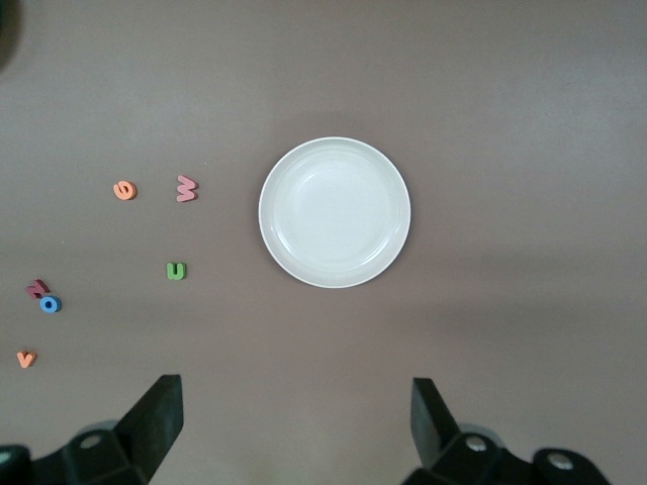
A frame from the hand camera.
left or right from the gripper to the beige plate at (335, 212): Right
end effector to the beige plate at (335, 212) axial: 37 cm
Wrist camera up/down from the gripper's centerline toward the beige plate at (335, 212): Up
